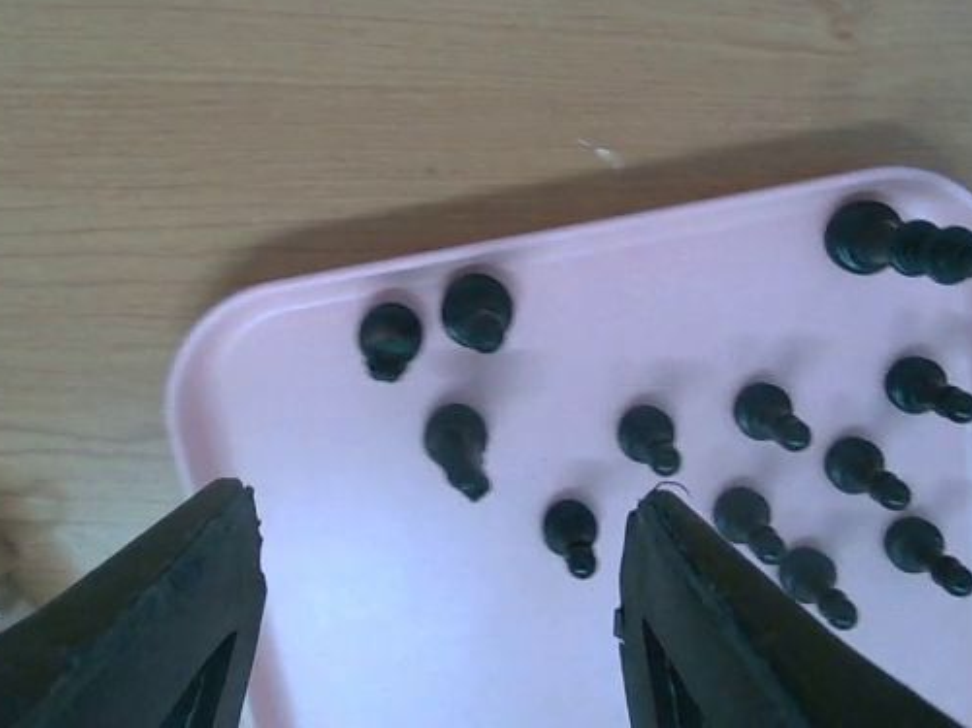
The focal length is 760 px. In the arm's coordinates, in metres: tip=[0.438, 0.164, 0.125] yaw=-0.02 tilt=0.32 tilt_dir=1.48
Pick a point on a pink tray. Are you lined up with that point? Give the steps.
Pink tray: pixel (423, 610)
Where the gripper would land: (441, 336)
Gap right in the image ≈ -0.004 m
Gap up in the image ≈ -0.081 m
Image right, in the arm's axes = (cos(yaw), sin(yaw)) = (cos(-0.02), sin(-0.02)) = (1.000, -0.020)
Image up, in the arm's axes = (-sin(yaw), cos(yaw)) = (0.020, 1.000)
Move = gap right · image right + gap up · image up = -0.004 · (1.000, -0.020) + (-0.081) · (0.020, 1.000) = (-0.006, -0.081) m
Target = tip + move = (0.438, 0.164) + (-0.006, -0.081) = (0.432, 0.083) m
Distance to move = √((-0.006)² + (-0.081)²) = 0.081 m
Lined up (within 0.02 m)? 0.081 ≥ 0.02, so no
